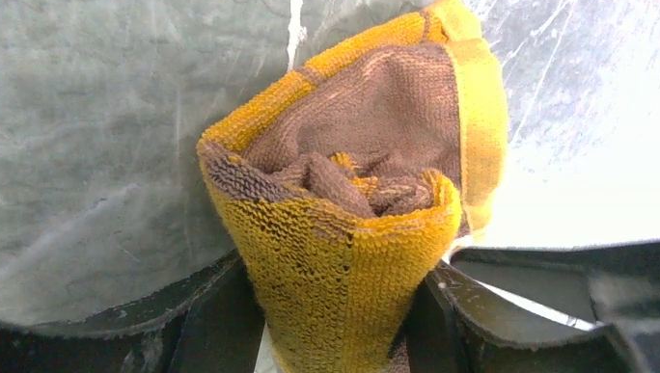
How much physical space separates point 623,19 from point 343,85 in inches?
13.08

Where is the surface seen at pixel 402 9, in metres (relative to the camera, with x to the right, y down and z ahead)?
(0.028, -0.068, 0.158)

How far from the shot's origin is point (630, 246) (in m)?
0.131

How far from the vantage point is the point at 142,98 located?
0.353 feet

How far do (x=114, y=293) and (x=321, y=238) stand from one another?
67mm

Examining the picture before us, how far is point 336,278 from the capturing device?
0.101 m

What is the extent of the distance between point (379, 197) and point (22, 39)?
8.6 cm

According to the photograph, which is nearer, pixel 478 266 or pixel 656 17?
pixel 478 266

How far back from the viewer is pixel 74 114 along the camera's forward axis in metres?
0.099

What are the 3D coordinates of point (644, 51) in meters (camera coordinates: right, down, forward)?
(0.319, -0.137, 0.405)

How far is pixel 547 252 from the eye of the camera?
142 mm

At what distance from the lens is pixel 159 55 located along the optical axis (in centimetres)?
10.7

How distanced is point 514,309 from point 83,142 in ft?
0.340

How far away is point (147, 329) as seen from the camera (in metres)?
0.065

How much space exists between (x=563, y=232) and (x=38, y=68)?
1.537ft

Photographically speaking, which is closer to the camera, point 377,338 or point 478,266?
point 377,338

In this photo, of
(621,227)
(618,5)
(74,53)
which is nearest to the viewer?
(74,53)

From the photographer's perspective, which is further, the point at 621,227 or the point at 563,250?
the point at 621,227

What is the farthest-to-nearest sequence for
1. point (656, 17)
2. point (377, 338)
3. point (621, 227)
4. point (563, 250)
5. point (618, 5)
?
1. point (621, 227)
2. point (656, 17)
3. point (618, 5)
4. point (563, 250)
5. point (377, 338)

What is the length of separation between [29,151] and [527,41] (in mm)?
239

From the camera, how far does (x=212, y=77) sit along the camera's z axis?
0.118m

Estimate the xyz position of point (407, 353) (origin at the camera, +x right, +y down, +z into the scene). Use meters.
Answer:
(0.023, 0.048, 0.119)

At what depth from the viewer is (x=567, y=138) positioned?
1.109 ft
